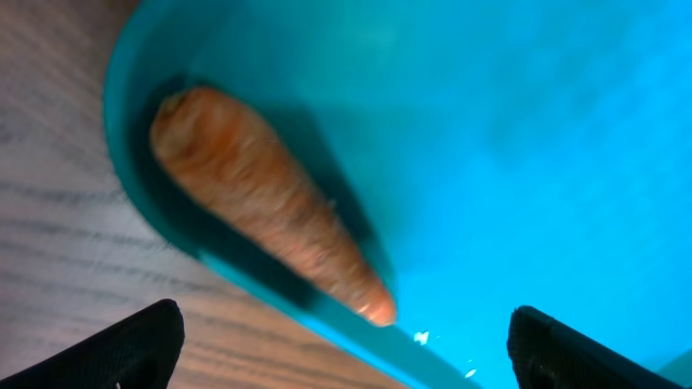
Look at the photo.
<question>Would the horizontal pixel coordinate of the centre be smaller than that of the carrot?
[a] no
[b] yes</question>
<answer>[a]</answer>
<question>To move the carrot off the picture by the shortest route, should it be slid left or right?
[a] left
[b] right</question>
<answer>[a]</answer>
<question>Suppose the robot wants the large teal tray at pixel (481, 118) to leave its view as fast as possible. Should it rotate the camera left or right?
[a] right
[b] left</question>
<answer>[b]</answer>
